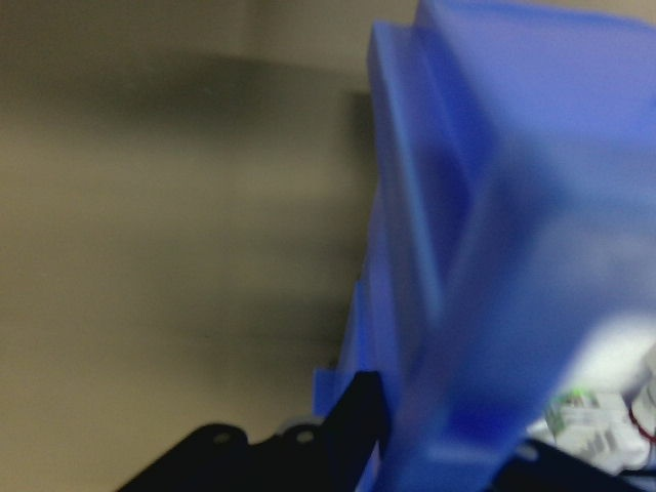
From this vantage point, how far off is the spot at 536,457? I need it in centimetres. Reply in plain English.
Along the camera's viewing axis, the spot at 536,457 is 10.2 centimetres out.

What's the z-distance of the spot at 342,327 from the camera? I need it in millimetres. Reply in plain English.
In this image, the depth of the spot at 342,327 is roughly 289 millimetres.

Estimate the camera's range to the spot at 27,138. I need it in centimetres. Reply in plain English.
The spot at 27,138 has a depth from the camera of 23.7 centimetres.

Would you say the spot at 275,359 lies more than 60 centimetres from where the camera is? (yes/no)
No.

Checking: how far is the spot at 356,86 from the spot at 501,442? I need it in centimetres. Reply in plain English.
The distance from the spot at 356,86 to the spot at 501,442 is 19.1 centimetres.

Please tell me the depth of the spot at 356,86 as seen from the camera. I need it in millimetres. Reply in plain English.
The spot at 356,86 has a depth from the camera of 238 millimetres.

